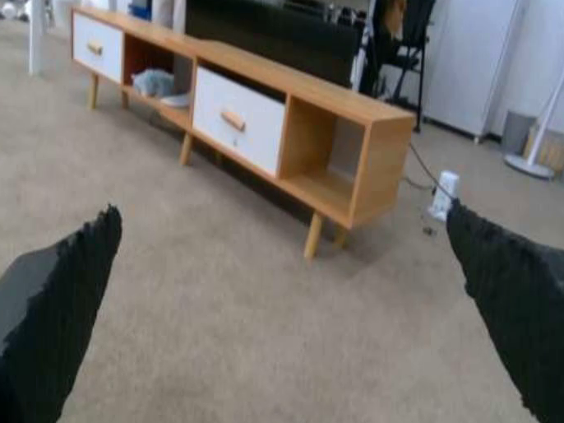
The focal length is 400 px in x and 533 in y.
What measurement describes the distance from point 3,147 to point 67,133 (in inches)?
11.10

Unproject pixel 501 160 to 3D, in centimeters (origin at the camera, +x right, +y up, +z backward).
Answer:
(167.3, 28.9, -320.0)

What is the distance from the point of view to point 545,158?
128.62 inches

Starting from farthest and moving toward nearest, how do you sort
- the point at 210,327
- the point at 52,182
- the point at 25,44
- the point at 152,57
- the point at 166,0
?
the point at 25,44 → the point at 166,0 → the point at 152,57 → the point at 52,182 → the point at 210,327

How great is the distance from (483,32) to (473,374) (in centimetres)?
306.0

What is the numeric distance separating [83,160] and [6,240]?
0.551 meters

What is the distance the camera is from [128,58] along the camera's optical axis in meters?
1.845

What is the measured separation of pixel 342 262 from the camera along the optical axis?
4.482 ft

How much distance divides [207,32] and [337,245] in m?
1.050

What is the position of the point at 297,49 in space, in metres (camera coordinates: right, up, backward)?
(0.058, 0.495, -1.659)

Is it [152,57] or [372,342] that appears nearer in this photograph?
[372,342]

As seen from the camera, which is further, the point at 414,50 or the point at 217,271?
the point at 414,50

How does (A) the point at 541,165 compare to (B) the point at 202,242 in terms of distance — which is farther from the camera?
(A) the point at 541,165

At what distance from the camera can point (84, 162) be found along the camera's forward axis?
152.3 centimetres

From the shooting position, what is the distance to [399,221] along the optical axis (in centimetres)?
176.9

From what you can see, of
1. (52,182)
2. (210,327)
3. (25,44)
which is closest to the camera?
(210,327)

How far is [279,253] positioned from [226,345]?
430 mm

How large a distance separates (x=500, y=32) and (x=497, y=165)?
0.922 m

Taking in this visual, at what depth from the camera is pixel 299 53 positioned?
5.421 ft

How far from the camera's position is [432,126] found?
3730 millimetres

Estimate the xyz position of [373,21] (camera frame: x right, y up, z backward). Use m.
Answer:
(0.635, 0.997, -2.888)

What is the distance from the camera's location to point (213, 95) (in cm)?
153.0

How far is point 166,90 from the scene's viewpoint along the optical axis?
5.982 ft
